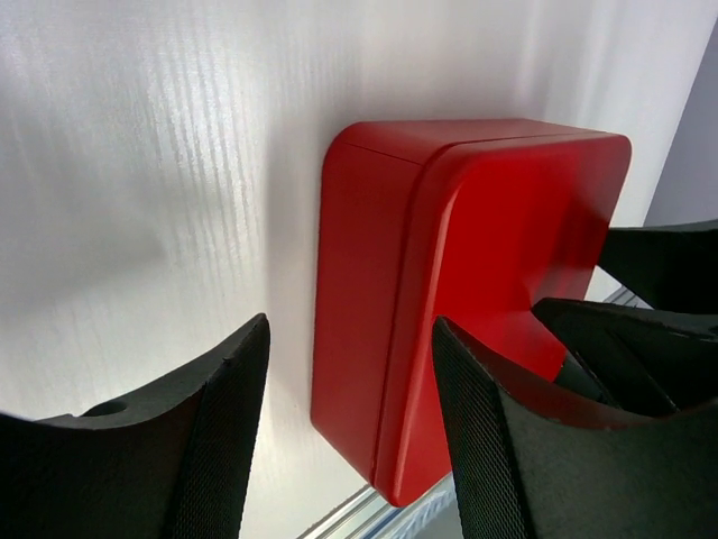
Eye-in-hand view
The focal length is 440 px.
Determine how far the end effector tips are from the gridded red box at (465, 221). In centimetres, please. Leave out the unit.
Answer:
5.5
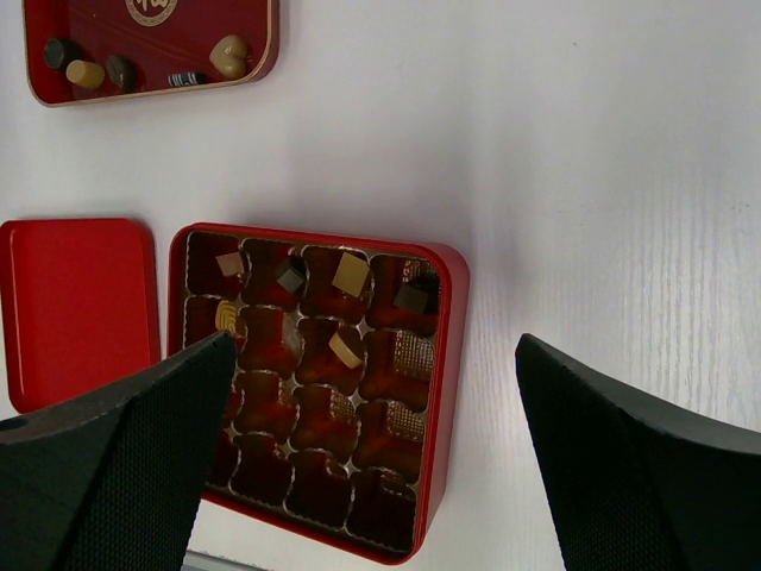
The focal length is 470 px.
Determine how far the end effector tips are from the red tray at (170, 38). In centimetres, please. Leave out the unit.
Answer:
32.5
